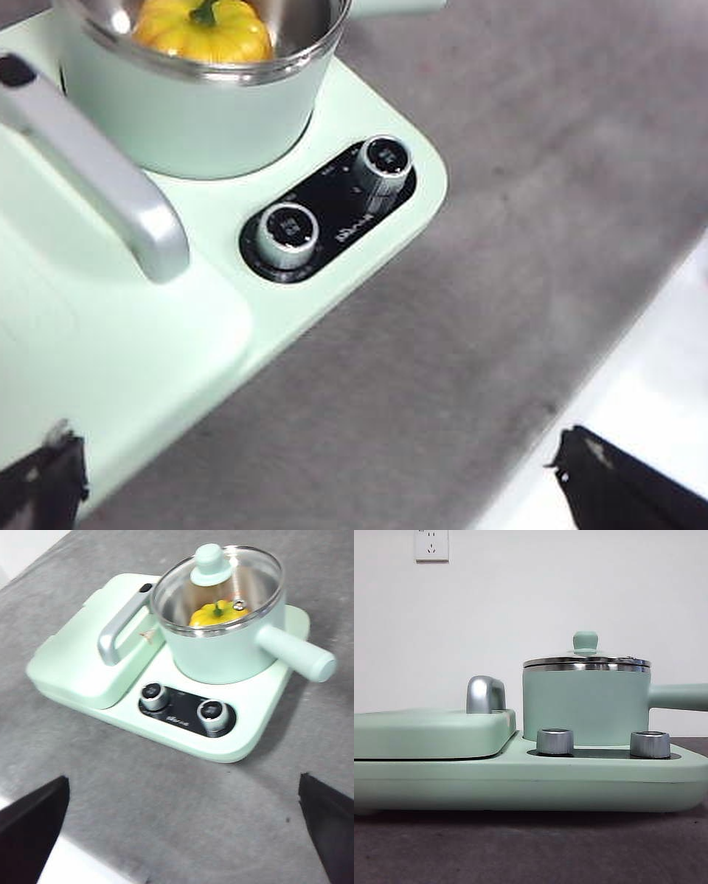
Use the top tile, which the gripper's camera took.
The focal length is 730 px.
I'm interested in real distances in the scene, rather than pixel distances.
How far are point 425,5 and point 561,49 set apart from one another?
8.98 inches

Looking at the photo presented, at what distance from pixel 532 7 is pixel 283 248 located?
41.0 centimetres

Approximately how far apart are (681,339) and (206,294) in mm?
352

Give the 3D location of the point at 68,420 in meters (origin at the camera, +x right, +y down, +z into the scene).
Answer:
(-0.122, 0.067, 0.308)

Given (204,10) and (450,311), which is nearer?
(204,10)

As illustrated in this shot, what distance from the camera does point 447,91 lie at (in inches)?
23.23

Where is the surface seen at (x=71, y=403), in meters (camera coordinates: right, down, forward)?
(-0.123, 0.060, 0.312)

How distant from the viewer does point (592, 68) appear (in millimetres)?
651

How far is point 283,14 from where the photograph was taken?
1.309ft

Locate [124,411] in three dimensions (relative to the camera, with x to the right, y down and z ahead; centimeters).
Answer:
(-10.1, 6.4, 31.6)

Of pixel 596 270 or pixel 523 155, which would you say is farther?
pixel 523 155

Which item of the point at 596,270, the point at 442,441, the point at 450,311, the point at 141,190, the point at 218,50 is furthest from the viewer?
the point at 596,270

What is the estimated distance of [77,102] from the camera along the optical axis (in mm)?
402

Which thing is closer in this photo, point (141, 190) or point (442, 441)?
point (141, 190)

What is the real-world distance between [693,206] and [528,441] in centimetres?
26.6

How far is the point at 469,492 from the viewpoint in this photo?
0.429 metres

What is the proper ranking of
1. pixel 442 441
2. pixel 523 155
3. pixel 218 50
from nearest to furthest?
pixel 218 50, pixel 442 441, pixel 523 155

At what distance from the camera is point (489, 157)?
1.861 feet

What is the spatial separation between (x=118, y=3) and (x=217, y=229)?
0.417 ft

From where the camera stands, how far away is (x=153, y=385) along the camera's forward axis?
325mm

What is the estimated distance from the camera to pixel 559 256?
0.537m

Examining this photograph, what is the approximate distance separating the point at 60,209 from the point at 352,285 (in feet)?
0.532

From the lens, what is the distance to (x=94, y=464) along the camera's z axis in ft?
0.999
